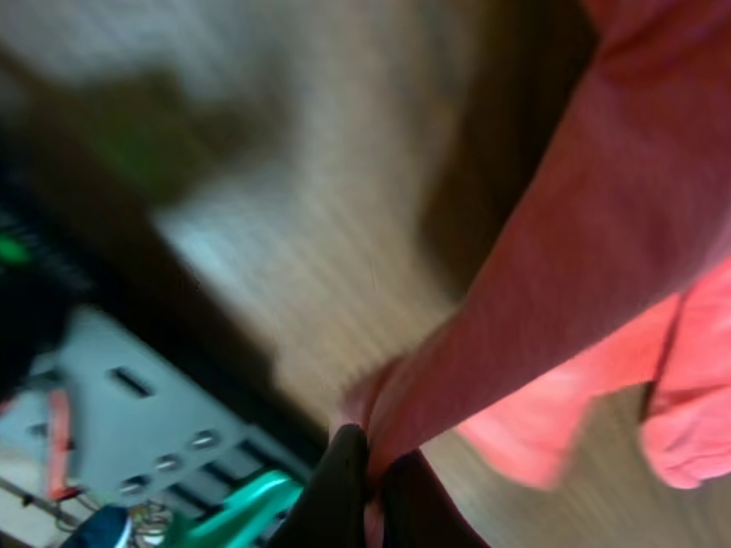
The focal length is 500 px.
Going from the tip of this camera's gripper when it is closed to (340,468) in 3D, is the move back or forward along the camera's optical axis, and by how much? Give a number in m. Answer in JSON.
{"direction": "back", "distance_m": 0.021}

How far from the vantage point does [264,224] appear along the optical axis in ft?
0.562

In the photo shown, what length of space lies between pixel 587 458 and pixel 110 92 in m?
0.260

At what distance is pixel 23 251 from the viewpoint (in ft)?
0.468

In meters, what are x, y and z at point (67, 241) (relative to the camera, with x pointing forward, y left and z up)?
(0.162, 0.097, 0.011)

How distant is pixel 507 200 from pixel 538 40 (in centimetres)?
5.1

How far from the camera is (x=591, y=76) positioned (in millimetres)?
150

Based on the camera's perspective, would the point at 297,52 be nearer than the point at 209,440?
Yes

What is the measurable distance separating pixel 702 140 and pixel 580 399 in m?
0.120

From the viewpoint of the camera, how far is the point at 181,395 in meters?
0.169

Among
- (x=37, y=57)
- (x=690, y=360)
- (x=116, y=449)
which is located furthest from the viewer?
(x=690, y=360)

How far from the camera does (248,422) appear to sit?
185mm

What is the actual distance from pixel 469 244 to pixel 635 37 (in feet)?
0.269

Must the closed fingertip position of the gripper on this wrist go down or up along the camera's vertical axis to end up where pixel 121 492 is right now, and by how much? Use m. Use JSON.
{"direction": "down", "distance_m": 0.043}

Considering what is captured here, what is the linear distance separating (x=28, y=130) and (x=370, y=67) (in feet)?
0.346

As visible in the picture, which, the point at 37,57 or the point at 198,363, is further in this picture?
the point at 198,363

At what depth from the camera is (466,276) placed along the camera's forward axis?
0.188 m

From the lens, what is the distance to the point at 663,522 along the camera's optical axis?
282 millimetres

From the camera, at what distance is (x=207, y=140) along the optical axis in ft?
0.512

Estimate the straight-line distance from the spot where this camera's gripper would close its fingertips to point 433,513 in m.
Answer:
0.034

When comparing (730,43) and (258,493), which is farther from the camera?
(258,493)

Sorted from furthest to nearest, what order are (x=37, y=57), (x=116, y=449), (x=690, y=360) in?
1. (x=690, y=360)
2. (x=116, y=449)
3. (x=37, y=57)

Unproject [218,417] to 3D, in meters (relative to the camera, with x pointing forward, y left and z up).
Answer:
(0.176, 0.052, -0.051)

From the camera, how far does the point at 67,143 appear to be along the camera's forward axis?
0.153 m

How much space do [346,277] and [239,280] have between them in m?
0.039

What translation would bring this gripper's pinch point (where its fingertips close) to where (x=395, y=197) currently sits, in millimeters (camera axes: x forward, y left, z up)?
(74, -9, 60)

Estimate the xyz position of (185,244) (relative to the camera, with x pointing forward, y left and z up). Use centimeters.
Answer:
(17.3, 6.3, 1.0)
